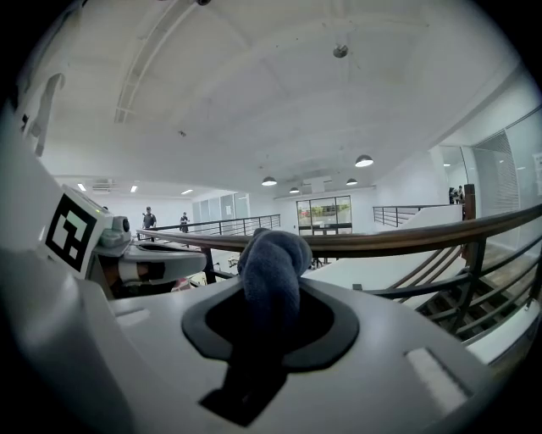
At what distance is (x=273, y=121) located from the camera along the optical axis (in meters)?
2.970

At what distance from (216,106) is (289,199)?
685.6 cm

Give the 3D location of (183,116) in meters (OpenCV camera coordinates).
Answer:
(-2.088, -2.247, 2.146)

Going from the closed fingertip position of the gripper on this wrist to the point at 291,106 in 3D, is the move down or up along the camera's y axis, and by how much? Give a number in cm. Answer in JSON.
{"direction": "up", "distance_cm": 260.2}

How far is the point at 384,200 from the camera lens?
4.697 m

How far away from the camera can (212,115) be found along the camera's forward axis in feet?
7.900

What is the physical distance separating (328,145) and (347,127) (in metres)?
1.032

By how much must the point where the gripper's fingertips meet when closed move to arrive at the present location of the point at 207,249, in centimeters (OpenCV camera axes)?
(-39.8, 15.9, 60.1)

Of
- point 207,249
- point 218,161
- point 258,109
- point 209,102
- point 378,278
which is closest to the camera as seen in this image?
point 207,249

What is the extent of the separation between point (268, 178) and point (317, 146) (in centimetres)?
213.5

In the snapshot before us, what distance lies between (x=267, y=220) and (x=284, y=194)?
6.911 ft

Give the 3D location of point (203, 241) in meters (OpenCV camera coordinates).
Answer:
(-0.404, 0.153, 0.672)

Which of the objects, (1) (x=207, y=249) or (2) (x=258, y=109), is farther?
(2) (x=258, y=109)

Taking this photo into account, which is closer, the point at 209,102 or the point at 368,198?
the point at 209,102

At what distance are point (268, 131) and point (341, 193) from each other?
5.742 metres

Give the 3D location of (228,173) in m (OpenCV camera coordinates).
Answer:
(-1.698, -1.515, 4.452)

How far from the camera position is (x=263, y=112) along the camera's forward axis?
2.616 metres

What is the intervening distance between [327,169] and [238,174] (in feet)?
14.287

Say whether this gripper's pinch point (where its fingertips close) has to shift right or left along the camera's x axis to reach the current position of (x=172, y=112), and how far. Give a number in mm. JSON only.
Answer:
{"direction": "left", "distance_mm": 2239}

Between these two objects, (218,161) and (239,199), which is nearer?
(218,161)

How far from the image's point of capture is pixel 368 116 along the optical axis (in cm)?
244.2

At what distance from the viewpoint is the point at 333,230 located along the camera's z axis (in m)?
7.526

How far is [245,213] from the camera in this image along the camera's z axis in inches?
241.72

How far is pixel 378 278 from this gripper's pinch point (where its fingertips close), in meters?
2.213

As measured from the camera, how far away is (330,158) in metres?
4.916

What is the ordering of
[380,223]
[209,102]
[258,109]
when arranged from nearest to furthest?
[209,102] < [258,109] < [380,223]

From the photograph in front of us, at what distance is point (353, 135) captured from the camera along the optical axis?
3.318 meters
